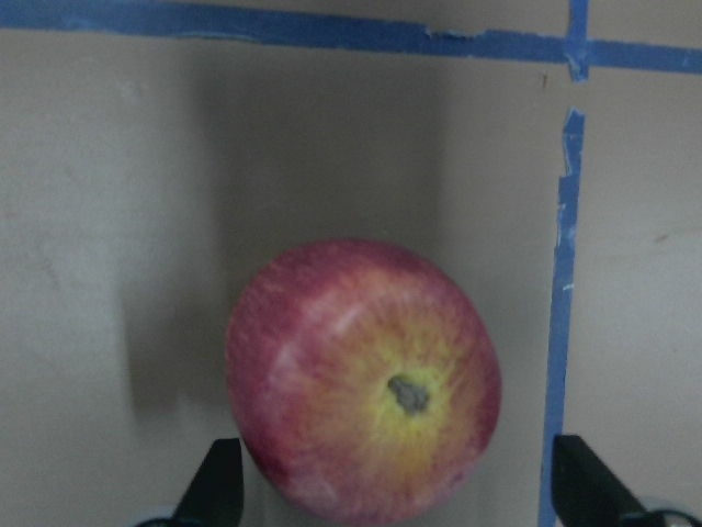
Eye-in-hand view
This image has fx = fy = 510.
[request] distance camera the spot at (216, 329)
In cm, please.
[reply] Approximately 16.7 cm
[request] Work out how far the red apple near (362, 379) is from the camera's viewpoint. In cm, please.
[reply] Approximately 11.7 cm
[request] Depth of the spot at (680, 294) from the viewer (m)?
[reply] Approximately 0.230 m
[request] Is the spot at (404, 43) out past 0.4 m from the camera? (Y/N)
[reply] N
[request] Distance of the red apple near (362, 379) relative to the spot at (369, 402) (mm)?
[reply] Approximately 6 mm
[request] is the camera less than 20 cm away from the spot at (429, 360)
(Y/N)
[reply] Y
